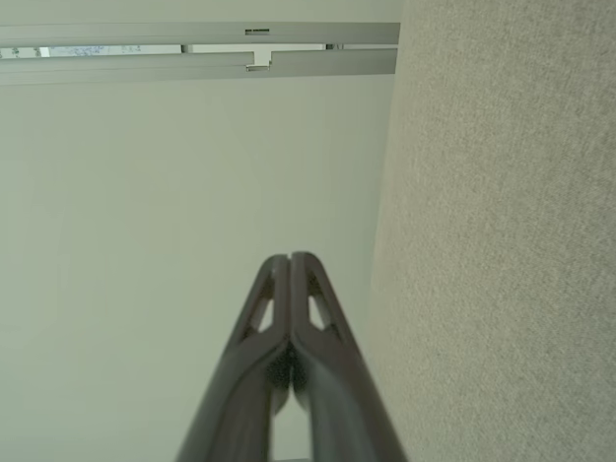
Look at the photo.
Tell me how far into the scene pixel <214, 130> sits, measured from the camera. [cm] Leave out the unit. 76.8
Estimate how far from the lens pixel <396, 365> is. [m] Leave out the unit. 0.440
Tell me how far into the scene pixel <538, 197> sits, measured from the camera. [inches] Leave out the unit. 8.7
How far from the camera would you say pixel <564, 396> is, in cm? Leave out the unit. 21.4
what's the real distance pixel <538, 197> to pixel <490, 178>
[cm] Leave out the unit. 4.1
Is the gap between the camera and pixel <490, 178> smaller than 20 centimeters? No
